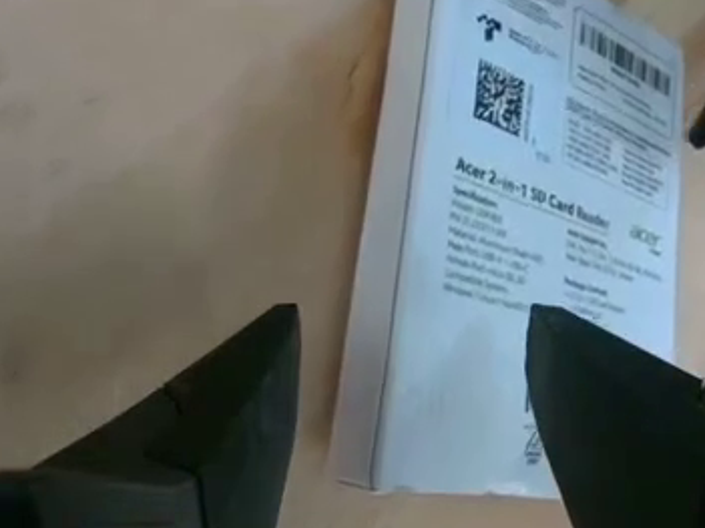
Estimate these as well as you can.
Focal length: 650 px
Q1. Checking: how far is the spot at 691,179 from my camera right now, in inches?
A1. 7.8

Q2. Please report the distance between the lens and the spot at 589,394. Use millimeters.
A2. 85

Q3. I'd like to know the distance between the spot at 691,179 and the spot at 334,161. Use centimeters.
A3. 12.5

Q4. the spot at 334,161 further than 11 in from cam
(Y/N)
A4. N

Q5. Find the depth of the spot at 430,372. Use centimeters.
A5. 11.7

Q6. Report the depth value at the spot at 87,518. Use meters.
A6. 0.039

